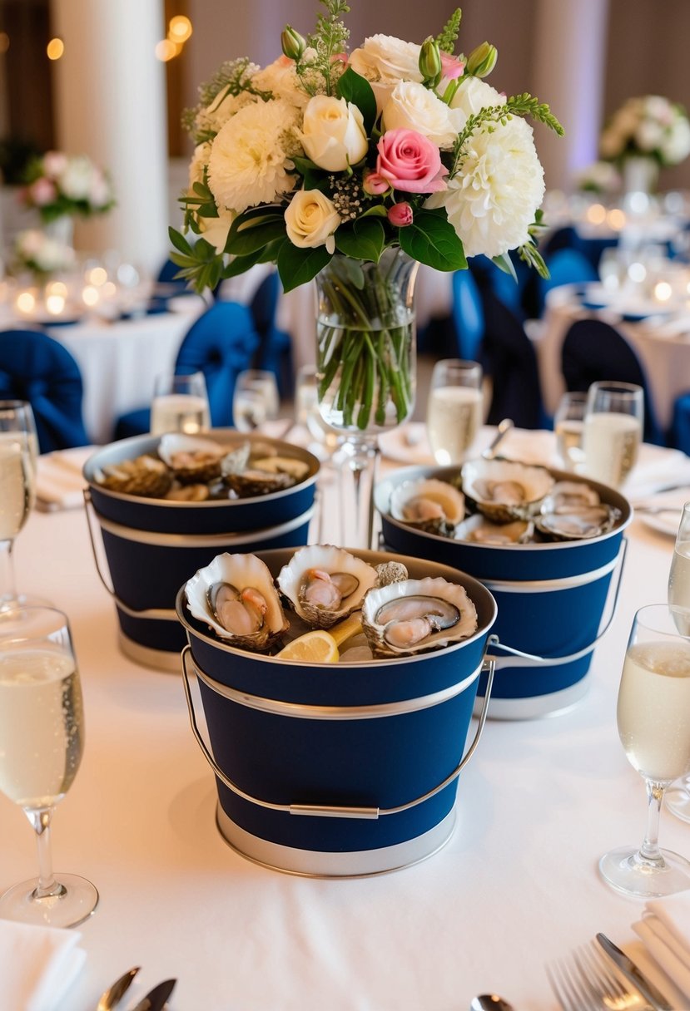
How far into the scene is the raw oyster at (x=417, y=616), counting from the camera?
115.5 centimetres
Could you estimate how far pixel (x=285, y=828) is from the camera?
111.7 centimetres
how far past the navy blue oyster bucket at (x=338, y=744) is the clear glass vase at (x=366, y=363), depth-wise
33.3 centimetres
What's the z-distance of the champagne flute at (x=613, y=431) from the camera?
165.8 centimetres
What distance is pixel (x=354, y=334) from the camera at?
139.7 centimetres
